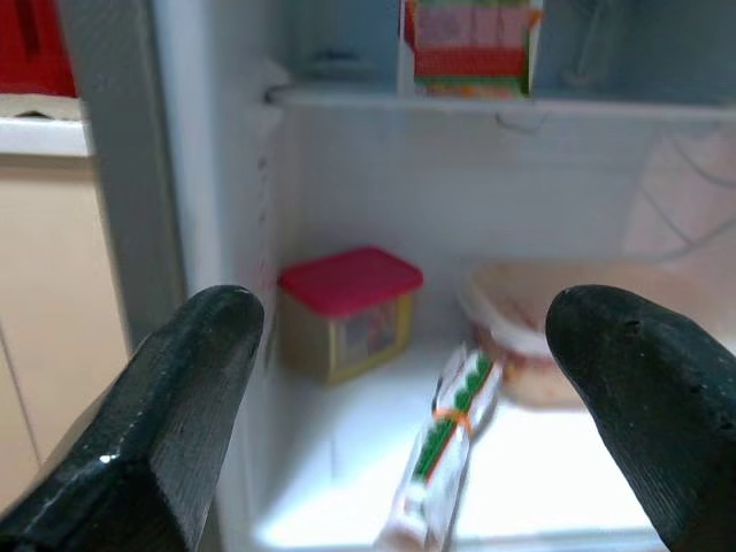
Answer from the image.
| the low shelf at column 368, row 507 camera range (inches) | 11.1 |
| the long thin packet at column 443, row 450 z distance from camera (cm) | 28.3 |
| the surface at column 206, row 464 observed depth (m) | 0.074 |
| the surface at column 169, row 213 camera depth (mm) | 171 |
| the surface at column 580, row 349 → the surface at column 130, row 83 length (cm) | 15.6 |
